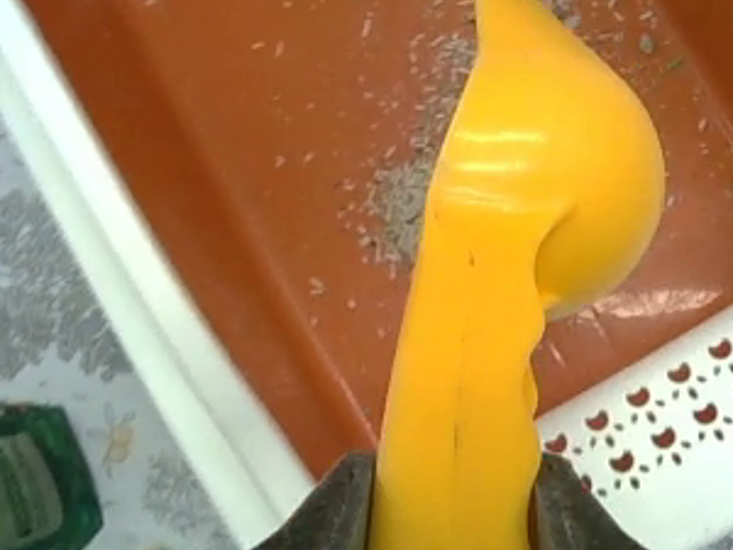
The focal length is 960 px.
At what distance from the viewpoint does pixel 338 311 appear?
0.439 m

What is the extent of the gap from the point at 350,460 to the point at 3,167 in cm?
39.9

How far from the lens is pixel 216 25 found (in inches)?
18.62

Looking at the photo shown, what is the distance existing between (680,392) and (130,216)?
183 mm

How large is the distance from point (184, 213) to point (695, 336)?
0.702 feet

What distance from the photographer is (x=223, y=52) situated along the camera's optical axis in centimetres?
47.0

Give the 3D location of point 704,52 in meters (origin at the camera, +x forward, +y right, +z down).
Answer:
(0.416, 0.148, -0.097)

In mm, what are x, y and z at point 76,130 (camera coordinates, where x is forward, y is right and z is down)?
(297, -85, -42)

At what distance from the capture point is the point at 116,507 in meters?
0.453

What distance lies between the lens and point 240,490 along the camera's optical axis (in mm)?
325

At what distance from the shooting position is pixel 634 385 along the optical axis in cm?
31.6

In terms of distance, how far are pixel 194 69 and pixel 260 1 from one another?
45mm

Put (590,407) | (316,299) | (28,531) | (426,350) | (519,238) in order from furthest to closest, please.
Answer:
(316,299) → (28,531) → (590,407) → (519,238) → (426,350)

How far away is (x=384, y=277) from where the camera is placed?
43.9 centimetres

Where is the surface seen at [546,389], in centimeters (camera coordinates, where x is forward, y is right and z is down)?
(41.9, 8.0, 5.1)

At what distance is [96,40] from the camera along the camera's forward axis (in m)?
0.436

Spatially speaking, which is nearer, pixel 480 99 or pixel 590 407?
pixel 480 99

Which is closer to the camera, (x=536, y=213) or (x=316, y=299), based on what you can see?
(x=536, y=213)

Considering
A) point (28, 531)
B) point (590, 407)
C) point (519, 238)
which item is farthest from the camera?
point (28, 531)

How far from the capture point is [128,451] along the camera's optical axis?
0.456 metres

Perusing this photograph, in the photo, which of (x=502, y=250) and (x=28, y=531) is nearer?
(x=502, y=250)

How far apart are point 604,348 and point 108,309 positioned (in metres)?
0.210

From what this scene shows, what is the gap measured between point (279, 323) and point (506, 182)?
268 millimetres
